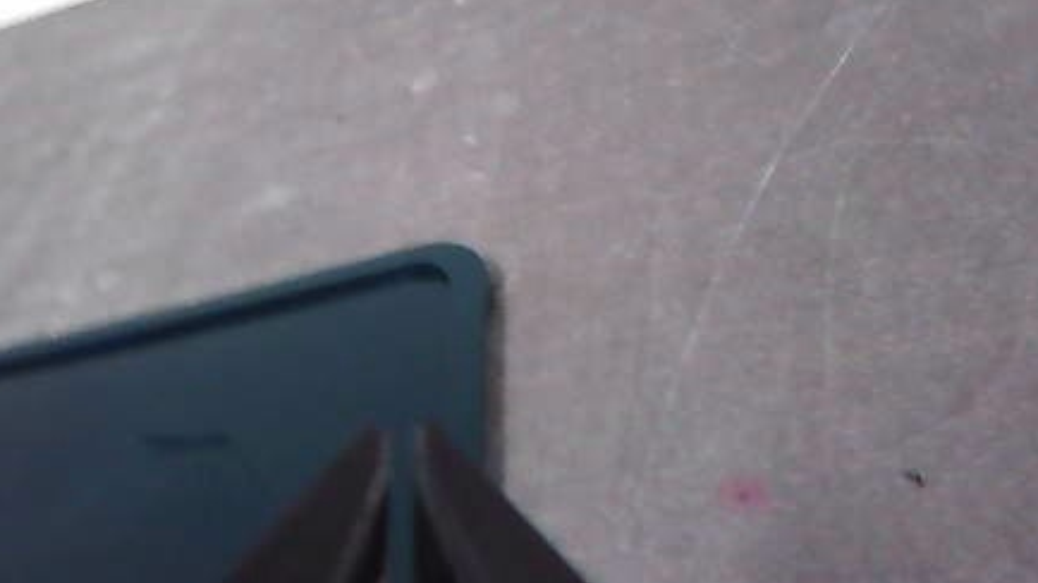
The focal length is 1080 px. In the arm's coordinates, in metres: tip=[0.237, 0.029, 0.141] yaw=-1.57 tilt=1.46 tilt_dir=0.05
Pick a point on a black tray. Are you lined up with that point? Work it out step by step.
Black tray: at (137, 512)
Where the gripper would land, going straight down: below the picture
Error right in the picture: about -0.125 m
Error up in the picture: about 0.138 m
Picture right, in the arm's axes = (cos(yaw), sin(yaw)) = (cos(-1.57), sin(-1.57)) = (0.001, -1.000)
Picture up, in the arm's axes = (-sin(yaw), cos(yaw)) = (1.000, 0.001)
Move = error right * picture right + error up * picture up = -0.125 * (0.001, -1.000) + 0.138 * (1.000, 0.001) = (0.138, 0.125) m
New position = tip + move = (0.237, 0.029) + (0.138, 0.125) = (0.375, 0.154) m
Length of the move = sqrt(0.138^2 + 0.125^2) = 0.186 m
Lined up (within 0.02 m)? 0.186 >= 0.02, so no
